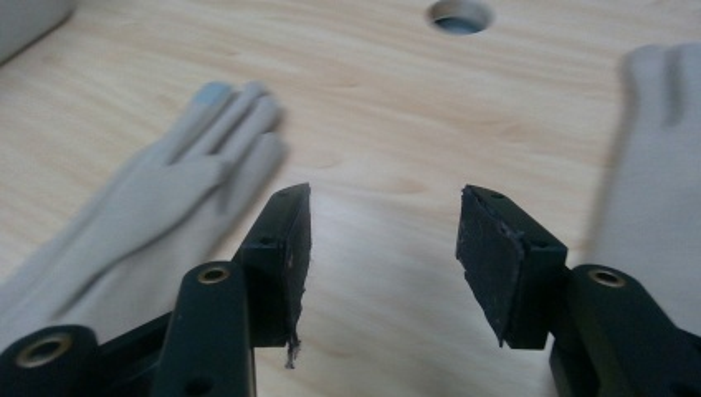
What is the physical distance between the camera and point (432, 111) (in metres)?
0.229

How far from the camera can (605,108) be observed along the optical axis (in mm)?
222

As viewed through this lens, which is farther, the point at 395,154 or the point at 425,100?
the point at 425,100

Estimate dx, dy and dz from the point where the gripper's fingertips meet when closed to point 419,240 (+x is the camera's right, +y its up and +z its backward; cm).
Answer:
(2.6, -1.5, -7.0)

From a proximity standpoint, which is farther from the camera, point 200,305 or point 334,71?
point 334,71

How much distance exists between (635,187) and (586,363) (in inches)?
6.12

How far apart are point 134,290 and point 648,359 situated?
0.196 metres

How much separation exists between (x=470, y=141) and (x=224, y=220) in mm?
148

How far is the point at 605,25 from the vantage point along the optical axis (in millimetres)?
264

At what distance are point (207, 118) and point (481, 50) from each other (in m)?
0.194

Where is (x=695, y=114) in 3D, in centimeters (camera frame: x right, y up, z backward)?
(18.6, 4.5, -19.3)

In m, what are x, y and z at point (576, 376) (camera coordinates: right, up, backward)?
(0.040, -0.032, -0.064)

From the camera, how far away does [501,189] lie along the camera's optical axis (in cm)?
19.5

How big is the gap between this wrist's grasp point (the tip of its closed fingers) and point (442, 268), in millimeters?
76

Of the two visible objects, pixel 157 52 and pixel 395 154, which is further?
pixel 157 52

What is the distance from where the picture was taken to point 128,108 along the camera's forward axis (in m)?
0.244

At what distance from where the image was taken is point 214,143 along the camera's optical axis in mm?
202

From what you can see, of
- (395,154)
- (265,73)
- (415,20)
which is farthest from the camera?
(415,20)

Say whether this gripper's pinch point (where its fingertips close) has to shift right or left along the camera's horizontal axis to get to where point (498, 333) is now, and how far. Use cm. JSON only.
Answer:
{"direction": "right", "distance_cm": 2.5}

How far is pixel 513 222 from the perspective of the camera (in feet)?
0.263

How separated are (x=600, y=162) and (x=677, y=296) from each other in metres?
0.080

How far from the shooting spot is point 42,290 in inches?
7.02

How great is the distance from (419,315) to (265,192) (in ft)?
0.344

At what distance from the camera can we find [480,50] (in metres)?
0.258

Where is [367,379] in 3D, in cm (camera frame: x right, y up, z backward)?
(0.8, -7.6, -15.0)

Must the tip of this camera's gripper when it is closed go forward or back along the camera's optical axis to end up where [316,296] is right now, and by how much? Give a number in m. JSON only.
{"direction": "forward", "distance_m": 0.058}

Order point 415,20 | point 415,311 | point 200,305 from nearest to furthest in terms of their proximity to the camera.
1. point 200,305
2. point 415,311
3. point 415,20
